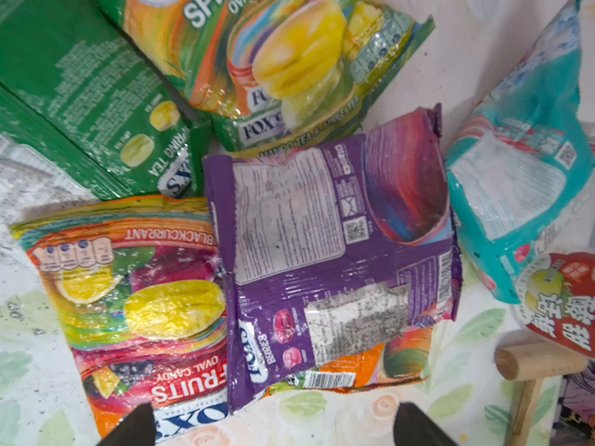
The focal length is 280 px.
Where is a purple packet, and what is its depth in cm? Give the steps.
Location: (335, 234)
Edges: (227, 272), (455, 242)
Size in pixels = √((455 − 227)² + (272 − 242)²) = 230 px
Real size ≈ 12.6 cm
Depth = focal length × real size ÷ size in pixels = 280 × 12.6 ÷ 230 = 15.3 cm
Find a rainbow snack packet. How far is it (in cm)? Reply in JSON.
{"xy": [127, 260], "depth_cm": 14.0}
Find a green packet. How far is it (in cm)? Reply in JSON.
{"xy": [28, 114], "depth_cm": 13.1}
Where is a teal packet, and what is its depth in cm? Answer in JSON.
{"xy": [524, 172], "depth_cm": 17.9}
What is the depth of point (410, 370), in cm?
21.5
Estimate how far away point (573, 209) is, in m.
0.192
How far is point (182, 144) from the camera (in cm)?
15.5
